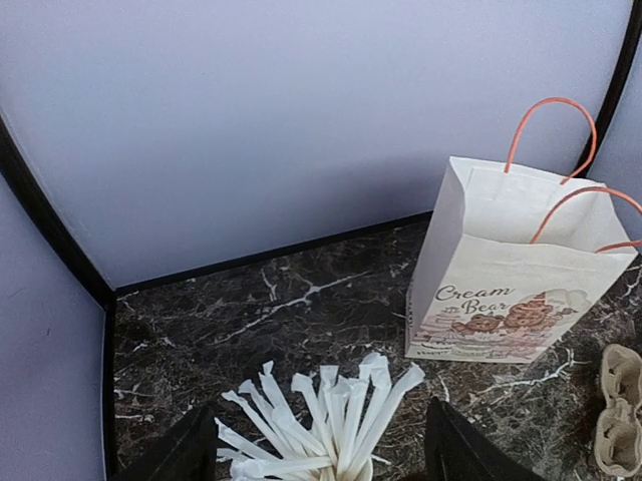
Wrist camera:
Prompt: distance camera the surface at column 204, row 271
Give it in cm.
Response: I'd say 59.7 centimetres.

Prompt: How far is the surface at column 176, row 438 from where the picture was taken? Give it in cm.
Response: Around 7.1 centimetres.

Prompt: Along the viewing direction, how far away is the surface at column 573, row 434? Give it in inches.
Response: Looks like 13.7 inches.

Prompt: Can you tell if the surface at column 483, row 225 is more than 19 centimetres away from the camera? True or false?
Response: True

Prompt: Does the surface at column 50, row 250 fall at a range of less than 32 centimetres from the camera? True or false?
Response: False

